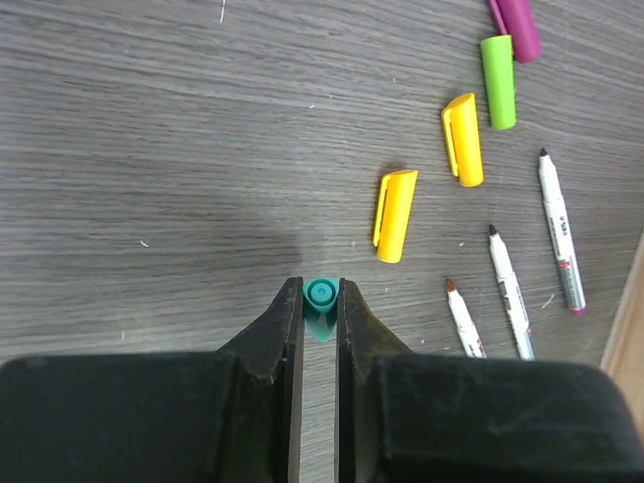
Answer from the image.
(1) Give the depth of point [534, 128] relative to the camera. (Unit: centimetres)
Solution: 20.8 centimetres
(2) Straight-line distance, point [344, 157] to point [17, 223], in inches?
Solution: 4.6 inches
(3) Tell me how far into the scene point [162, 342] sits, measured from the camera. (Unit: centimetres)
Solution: 15.3 centimetres
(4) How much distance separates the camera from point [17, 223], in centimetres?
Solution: 12.1 centimetres
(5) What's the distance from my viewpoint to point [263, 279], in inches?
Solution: 6.5 inches
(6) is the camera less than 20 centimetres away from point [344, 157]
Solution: yes
